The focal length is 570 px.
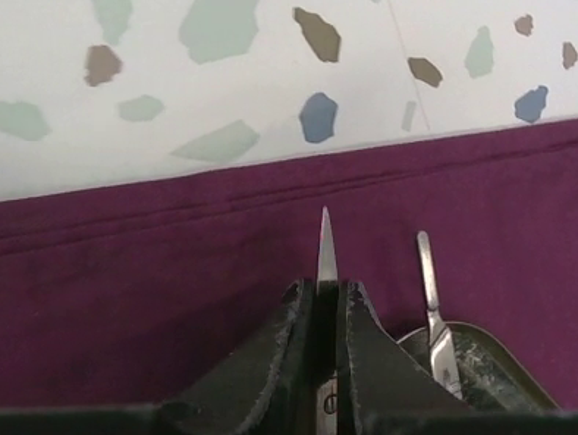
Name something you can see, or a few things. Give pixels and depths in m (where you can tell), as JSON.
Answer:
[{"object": "small shiny rectangular steel tray", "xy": [506, 378], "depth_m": 0.176}, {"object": "slim pointed silver instrument", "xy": [327, 253]}]

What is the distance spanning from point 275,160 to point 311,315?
0.201 ft

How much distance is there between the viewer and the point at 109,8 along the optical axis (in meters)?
0.15

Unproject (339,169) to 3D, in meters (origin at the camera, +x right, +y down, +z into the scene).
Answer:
(0.015, -0.014, 0.171)

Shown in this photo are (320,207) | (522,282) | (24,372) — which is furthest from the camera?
(522,282)

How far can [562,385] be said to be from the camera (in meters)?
0.20

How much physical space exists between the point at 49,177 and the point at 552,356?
0.556 feet

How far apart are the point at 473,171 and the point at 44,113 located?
5.05 inches

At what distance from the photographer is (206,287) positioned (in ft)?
0.51

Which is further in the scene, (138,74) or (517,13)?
(517,13)

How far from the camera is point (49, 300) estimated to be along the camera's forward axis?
0.14 meters

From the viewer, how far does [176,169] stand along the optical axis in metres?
0.16

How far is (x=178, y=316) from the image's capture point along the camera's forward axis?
153mm

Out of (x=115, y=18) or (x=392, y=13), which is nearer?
(x=115, y=18)

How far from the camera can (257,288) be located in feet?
0.53

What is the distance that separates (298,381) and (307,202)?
0.280 ft

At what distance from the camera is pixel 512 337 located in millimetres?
189

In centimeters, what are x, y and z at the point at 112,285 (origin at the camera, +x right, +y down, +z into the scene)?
(-4.3, 1.7, 14.8)
